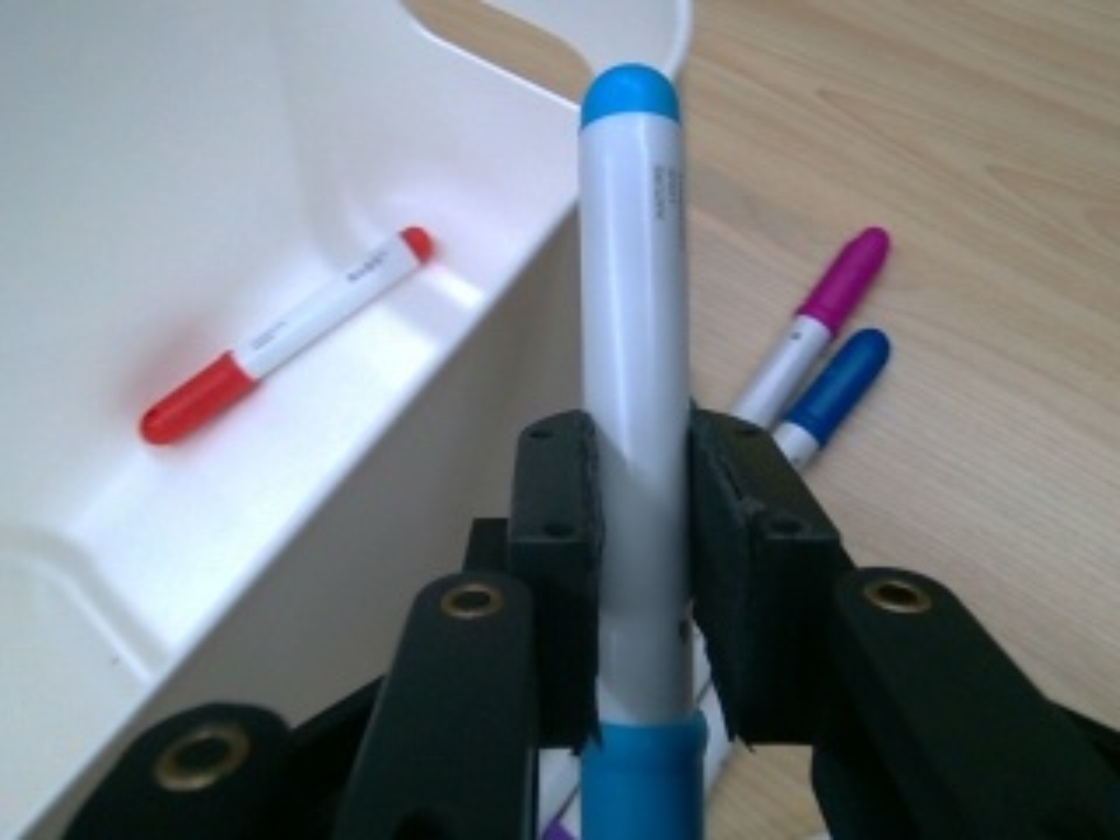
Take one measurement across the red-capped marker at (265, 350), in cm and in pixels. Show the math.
Physical size ~ 13.3 cm
Edges: (145, 440), (426, 232)
Apparent size = sqrt((426 - 145)**2 + (440 - 232)**2) = 350 px
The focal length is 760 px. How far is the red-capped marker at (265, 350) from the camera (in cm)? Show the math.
Depth = focal length * physical size / apparent size = 760 * 13.3 / 350 = 28.9 cm
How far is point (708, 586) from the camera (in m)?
0.085
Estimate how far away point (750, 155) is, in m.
0.316
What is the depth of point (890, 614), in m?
0.065
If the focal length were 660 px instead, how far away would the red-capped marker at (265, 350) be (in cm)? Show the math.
Depth = focal length * physical size / apparent size = 660 * 13.3 / 350 = 25.1 cm
